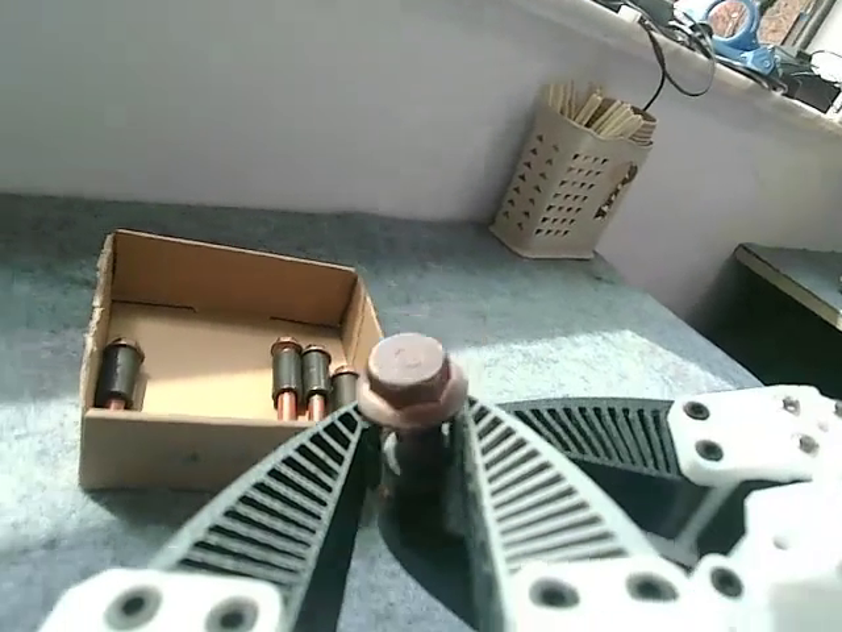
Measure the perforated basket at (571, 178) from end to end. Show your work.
Actual span ~ 15.1 cm
Edge pixels: (542, 256), (592, 132)
Apparent span = sqrt((592 - 542)**2 + (256 - 132)**2) = 134 px
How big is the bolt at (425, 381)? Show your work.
Actual span ~ 2.2 cm
Edge pixels: (358, 381), (466, 381)
Apparent span = 466 - 358 = 108 px
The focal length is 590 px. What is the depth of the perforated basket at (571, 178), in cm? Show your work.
Distance = focal length * actual span / apparent span = 590 * 15.1 / 134 = 66.5 cm
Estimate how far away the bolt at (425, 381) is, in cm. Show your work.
Distance = focal length * actual span / apparent span = 590 * 2.2 / 108 = 12.0 cm
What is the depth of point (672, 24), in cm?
70.0
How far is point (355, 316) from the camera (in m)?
0.402
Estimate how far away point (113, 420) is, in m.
0.240
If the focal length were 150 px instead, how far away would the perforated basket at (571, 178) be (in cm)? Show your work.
Distance = focal length * actual span / apparent span = 150 * 15.1 / 134 = 16.9 cm
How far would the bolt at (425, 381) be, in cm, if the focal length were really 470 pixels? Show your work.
Distance = focal length * actual span / apparent span = 470 * 2.2 / 108 = 9.6 cm
